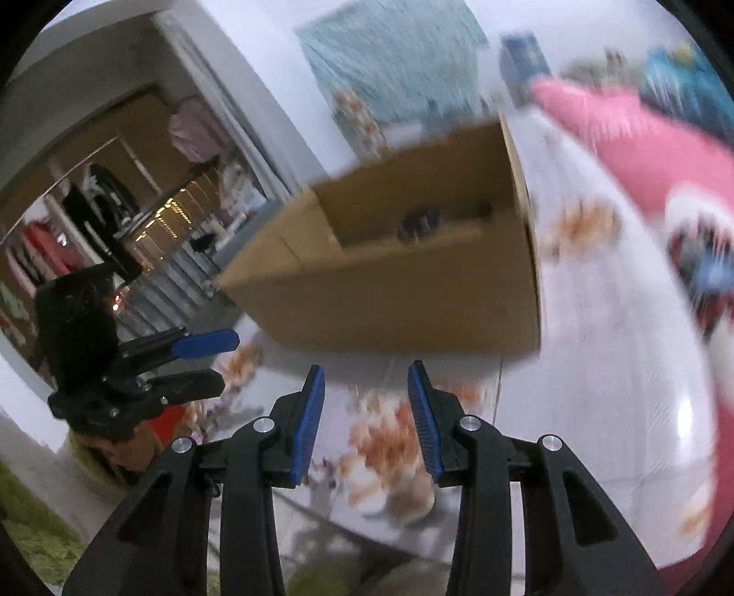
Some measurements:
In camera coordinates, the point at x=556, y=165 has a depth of two hundred eighty-eight millimetres.
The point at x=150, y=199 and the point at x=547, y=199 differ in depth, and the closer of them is the point at x=547, y=199.
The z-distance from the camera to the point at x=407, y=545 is one hundred twenty-nine millimetres.
